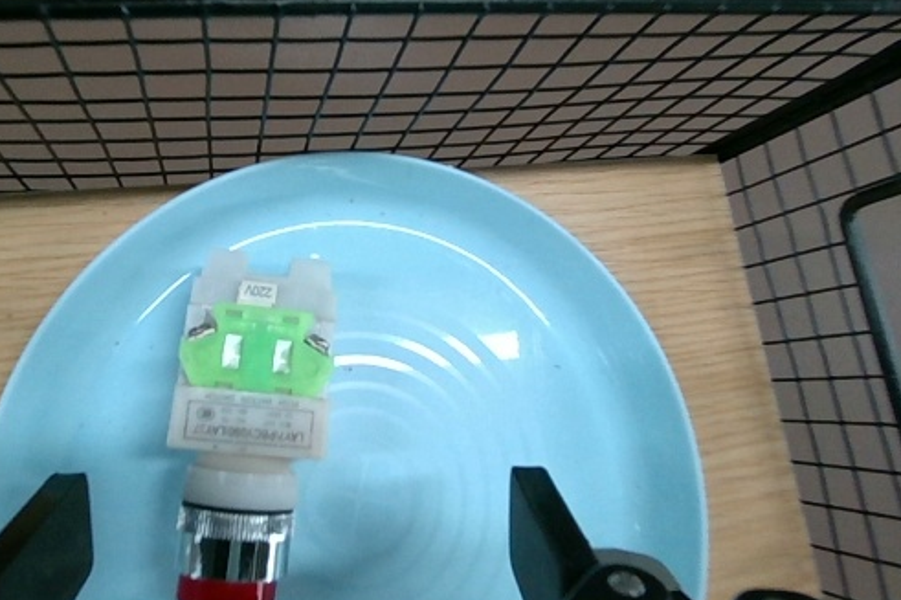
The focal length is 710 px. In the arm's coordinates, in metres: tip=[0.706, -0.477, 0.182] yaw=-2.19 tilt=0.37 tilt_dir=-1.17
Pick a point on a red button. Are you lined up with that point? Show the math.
Red button: pixel (246, 413)
Where the gripper would land: (299, 481)
Error right in the picture ≈ -0.013 m
Error up in the picture ≈ 0.017 m
Picture right, in the arm's axes = (cos(yaw), sin(yaw)) = (cos(-2.19), sin(-2.19)) = (-0.580, -0.814)
Picture up, in the arm's axes = (-sin(yaw), cos(yaw)) = (0.814, -0.580)
Move = error right × picture right + error up × picture up = -0.013 × (-0.580, -0.814) + 0.017 × (0.814, -0.580) = (0.021, 0.001) m
New position = tip + move = (0.706, -0.477) + (0.021, 0.001) = (0.727, -0.476) m
Length of the move = √(0.021² + 0.001²) = 0.021 m
Lined up (within 0.02 m)? 0.021 ≥ 0.02, so no
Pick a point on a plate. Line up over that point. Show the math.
Plate: pixel (509, 356)
Where the gripper would land: (299, 481)
Error right in the picture ≈ 0.065 m
Error up in the picture ≈ 0.030 m
Picture right, in the arm's axes = (cos(yaw), sin(yaw)) = (cos(-2.19), sin(-2.19)) = (-0.580, -0.814)
Picture up, in the arm's axes = (-sin(yaw), cos(yaw)) = (0.814, -0.580)
Move = error right × picture right + error up × picture up = 0.065 × (-0.580, -0.814) + 0.030 × (0.814, -0.580) = (-0.013, -0.070) m
New position = tip + move = (0.706, -0.477) + (-0.013, -0.070) = (0.693, -0.547) m
Length of the move = √((-0.013)² + (-0.070)²) = 0.071 m
Lined up to begin with (within 0.02 m)? 0.071 ≥ 0.02, so no
